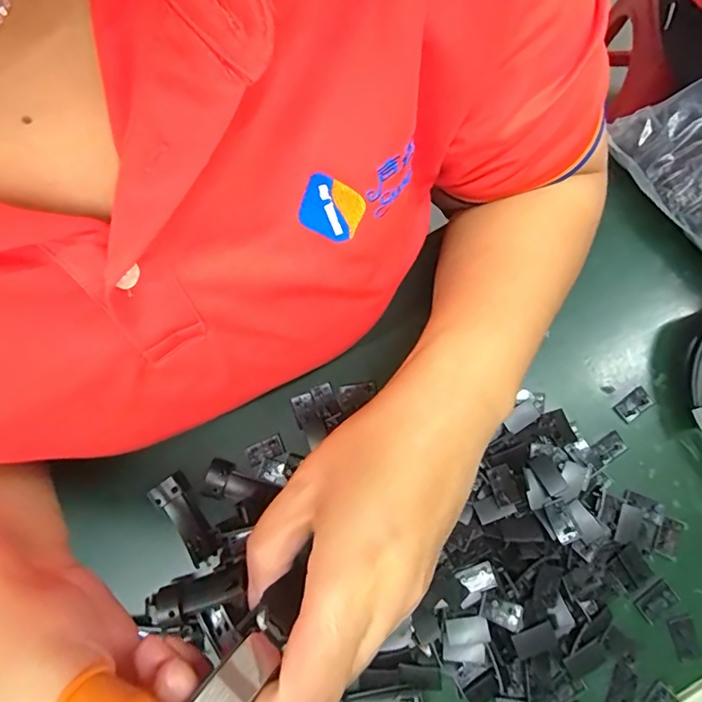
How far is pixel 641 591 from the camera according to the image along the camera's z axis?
0.317 m

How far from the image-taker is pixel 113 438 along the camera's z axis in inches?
9.90

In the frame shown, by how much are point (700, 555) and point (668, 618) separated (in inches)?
1.84

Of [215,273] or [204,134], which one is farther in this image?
[215,273]

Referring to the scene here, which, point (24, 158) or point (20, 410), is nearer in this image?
point (24, 158)

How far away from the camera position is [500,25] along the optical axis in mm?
164

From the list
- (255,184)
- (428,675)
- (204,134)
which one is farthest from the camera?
(428,675)

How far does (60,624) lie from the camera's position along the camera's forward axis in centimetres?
17.5

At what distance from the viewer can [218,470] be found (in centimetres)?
34.4

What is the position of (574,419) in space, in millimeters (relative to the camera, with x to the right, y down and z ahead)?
(158, 48, 343)

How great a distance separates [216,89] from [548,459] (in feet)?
0.947

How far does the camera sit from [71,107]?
0.522ft

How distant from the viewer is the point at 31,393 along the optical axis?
216 mm

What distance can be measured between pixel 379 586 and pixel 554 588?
0.189 metres

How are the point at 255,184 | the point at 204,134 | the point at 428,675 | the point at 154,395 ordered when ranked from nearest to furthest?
the point at 204,134 → the point at 255,184 → the point at 154,395 → the point at 428,675

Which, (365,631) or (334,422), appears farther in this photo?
(334,422)

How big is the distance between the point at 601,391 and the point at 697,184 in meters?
0.158

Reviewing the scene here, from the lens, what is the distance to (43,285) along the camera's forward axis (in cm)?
18.8

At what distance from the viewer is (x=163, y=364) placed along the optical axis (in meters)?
0.227

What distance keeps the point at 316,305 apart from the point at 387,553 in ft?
0.365

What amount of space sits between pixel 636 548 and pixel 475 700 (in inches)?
5.54

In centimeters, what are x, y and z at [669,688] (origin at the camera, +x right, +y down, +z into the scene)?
(19.8, 21.0, 30.4)

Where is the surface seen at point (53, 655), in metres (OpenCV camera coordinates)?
(-0.095, 0.097, 0.165)
